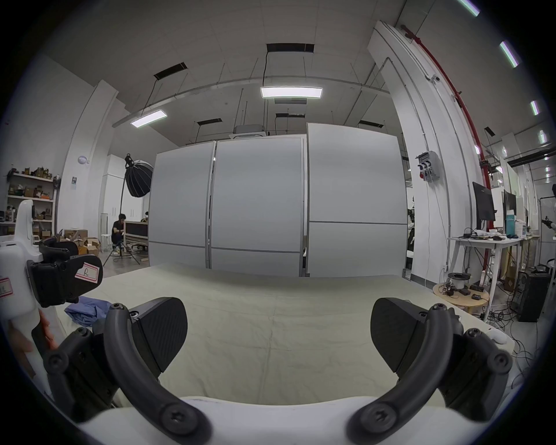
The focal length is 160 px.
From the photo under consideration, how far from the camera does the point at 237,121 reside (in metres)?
6.434

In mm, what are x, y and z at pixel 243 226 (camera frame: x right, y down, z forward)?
(-348, 38, 1655)

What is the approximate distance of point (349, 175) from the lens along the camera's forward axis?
1579mm

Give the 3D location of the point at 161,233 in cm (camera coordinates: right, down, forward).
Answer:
(-144.9, 12.6, 173.0)

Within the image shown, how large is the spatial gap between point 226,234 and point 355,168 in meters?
1.537

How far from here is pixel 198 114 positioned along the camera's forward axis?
18.438 ft

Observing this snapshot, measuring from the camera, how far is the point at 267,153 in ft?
5.442

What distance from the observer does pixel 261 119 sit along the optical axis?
250.75 inches

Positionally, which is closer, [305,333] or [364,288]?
[305,333]

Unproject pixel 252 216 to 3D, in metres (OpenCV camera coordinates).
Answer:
(-0.254, -0.062, 1.651)

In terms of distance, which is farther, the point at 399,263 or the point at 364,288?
the point at 399,263

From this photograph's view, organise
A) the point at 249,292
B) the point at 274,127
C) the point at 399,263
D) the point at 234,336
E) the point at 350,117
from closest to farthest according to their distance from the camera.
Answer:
the point at 234,336 < the point at 249,292 < the point at 399,263 < the point at 350,117 < the point at 274,127

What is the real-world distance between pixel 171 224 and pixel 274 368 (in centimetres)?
191.3

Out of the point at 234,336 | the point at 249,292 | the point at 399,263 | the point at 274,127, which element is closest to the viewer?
the point at 234,336

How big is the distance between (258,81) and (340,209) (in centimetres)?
381.9

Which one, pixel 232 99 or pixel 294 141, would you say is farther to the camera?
pixel 232 99

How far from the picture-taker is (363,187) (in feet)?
5.135

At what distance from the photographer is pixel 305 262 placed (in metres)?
1.602

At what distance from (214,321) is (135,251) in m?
4.861

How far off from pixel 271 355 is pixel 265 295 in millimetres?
455

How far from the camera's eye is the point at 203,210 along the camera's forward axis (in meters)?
1.688

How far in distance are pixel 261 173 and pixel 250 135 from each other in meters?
3.180

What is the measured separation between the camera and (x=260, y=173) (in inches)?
65.24
